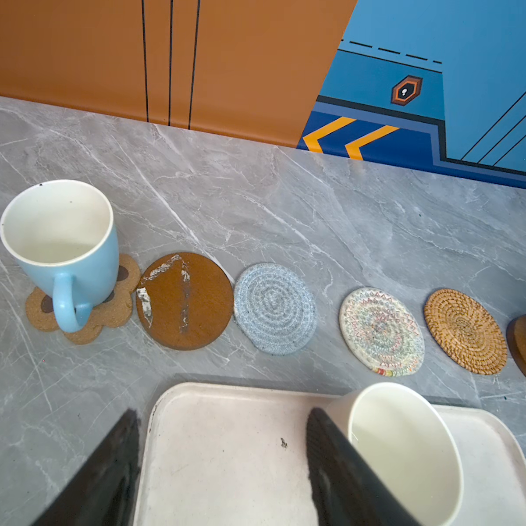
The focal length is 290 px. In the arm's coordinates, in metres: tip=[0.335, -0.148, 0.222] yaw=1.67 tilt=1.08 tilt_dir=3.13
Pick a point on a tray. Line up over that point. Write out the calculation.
Tray: at (224, 468)
Where the gripper would land: (176, 458)
Gap right in the picture ≈ 0.043 m
Gap up in the picture ≈ -0.007 m
Picture right, in the arm's axes = (cos(yaw), sin(yaw)) = (cos(1.67), sin(1.67)) = (-0.099, 0.995)
Picture up, in the arm's axes = (-sin(yaw), cos(yaw)) = (-0.995, -0.099)
Move = gap right × picture right + gap up × picture up = 0.043 × (-0.099, 0.995) + (-0.007) × (-0.995, -0.099) = (0.003, 0.043) m
Target = tip + move = (0.335, -0.148) + (0.003, 0.043) = (0.338, -0.105) m
Distance to move = √(0.003² + 0.043²) = 0.043 m
Lined up already (within 0.02 m)? 0.043 ≥ 0.02, so no
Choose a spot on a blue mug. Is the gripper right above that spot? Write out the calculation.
Blue mug: at (58, 222)
Where the gripper would land: (176, 458)
Gap right in the picture ≈ -0.130 m
Gap up in the picture ≈ 0.175 m
Picture right, in the arm's axes = (cos(yaw), sin(yaw)) = (cos(1.67), sin(1.67)) = (-0.099, 0.995)
Picture up, in the arm's axes = (-sin(yaw), cos(yaw)) = (-0.995, -0.099)
Move = gap right × picture right + gap up × picture up = -0.130 × (-0.099, 0.995) + 0.175 × (-0.995, -0.099) = (-0.161, -0.147) m
Target = tip + move = (0.335, -0.148) + (-0.161, -0.147) = (0.174, -0.295) m
Distance to move = √((-0.161)² + (-0.147)²) = 0.218 m
Lined up (within 0.02 m)? 0.218 ≥ 0.02, so no
